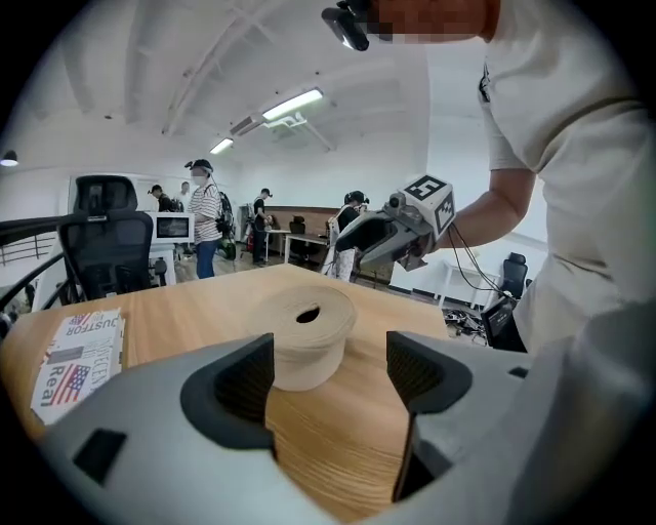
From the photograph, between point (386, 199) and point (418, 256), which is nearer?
point (418, 256)

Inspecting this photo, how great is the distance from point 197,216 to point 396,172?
316.9cm

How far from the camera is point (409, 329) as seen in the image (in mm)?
373

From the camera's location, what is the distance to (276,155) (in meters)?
3.788

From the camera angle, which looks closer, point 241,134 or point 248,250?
point 241,134

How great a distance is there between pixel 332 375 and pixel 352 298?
325 mm

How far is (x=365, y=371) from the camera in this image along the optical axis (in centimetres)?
23.7

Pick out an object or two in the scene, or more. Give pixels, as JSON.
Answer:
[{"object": "paper roll", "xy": [306, 334]}]

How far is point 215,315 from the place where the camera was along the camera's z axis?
327 mm

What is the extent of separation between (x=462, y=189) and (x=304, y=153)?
3.515 metres

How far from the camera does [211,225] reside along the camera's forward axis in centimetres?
132.6

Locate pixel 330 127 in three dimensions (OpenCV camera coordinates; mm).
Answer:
(2, -2808, 2677)

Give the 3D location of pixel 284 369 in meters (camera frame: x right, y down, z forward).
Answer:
(-0.060, 0.142, 0.173)

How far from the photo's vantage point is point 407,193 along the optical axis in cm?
22.3

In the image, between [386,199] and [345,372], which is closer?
[345,372]

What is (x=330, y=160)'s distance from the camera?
3.136 m

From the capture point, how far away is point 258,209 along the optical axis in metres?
3.150

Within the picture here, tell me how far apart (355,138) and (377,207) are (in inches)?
63.84
